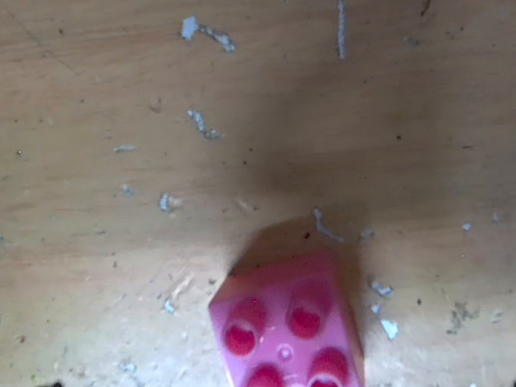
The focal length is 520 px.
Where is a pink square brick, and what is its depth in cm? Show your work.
Pixel: (282, 311)
Endpoints: (222, 357), (354, 325)
Size in the image = √((354 - 222)² + (357 - 325)²) = 136 px
True size ≈ 3.2 cm
Depth = focal length × true size / size in the image = 520 × 3.2 / 136 = 12.2 cm
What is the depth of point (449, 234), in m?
0.136
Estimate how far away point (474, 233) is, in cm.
13.6
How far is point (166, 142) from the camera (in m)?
0.146
